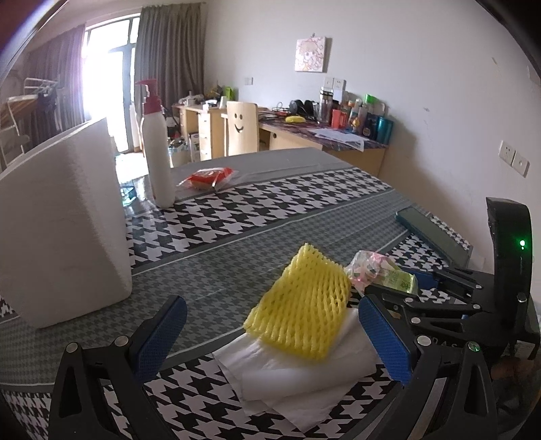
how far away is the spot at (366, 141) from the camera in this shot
Roughly 84.1 cm.
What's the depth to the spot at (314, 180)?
Roughly 40.6 cm.
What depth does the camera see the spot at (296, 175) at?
Roughly 41.5 cm.
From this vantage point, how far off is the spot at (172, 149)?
Roughly 206.7 cm.
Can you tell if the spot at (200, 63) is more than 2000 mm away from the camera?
Yes.
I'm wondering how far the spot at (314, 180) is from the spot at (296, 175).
Roughly 3.9 cm.
